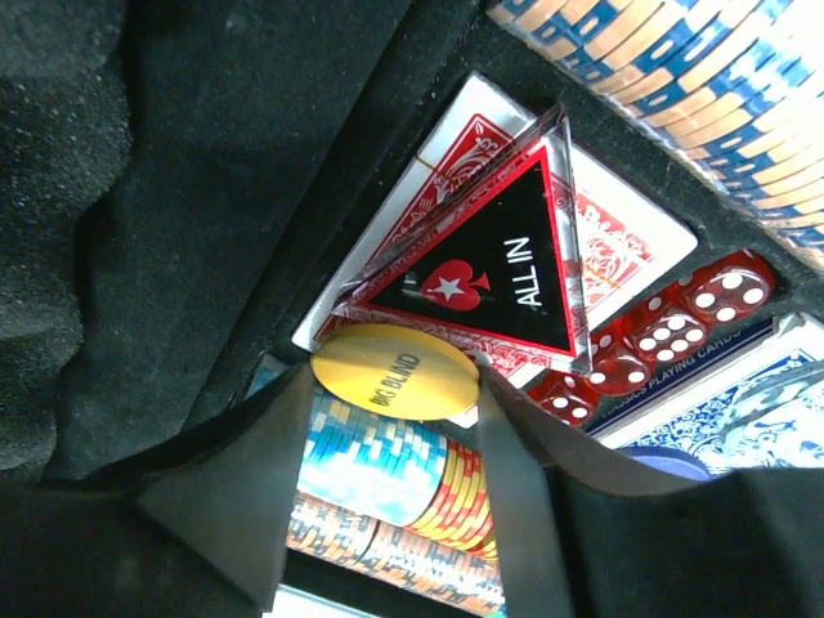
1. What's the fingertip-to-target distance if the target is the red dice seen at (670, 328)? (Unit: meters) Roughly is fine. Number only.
0.08
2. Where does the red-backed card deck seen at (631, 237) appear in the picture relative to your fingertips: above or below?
above
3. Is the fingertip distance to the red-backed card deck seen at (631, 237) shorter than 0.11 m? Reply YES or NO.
YES
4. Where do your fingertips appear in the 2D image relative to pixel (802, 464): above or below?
above
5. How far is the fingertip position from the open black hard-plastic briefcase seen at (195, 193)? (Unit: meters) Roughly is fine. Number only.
0.08
